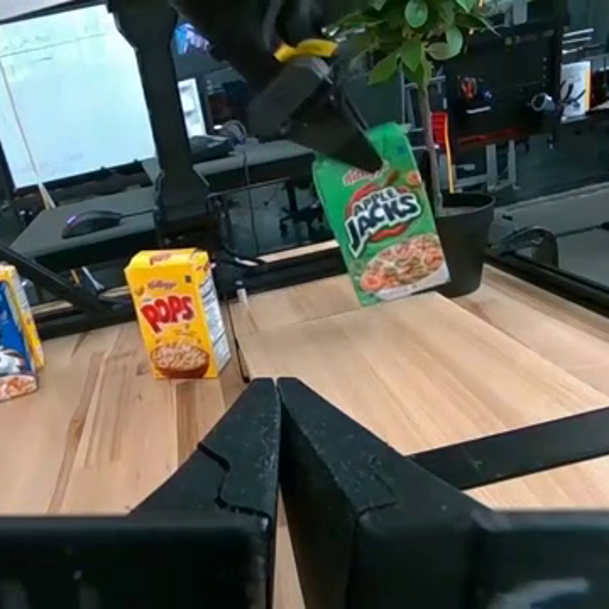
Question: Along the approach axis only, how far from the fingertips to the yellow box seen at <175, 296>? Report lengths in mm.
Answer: About 406 mm, forward only.

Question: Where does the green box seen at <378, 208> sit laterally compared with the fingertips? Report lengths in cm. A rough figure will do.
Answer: Estimate: 10 cm to the right.

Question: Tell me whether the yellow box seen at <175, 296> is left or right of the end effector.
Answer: I'm going with left.

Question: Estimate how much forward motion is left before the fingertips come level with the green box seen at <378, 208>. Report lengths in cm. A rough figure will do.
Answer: 35 cm or so.

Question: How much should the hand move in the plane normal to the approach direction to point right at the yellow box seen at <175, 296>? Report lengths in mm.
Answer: Move 68 mm to the left and 123 mm down.

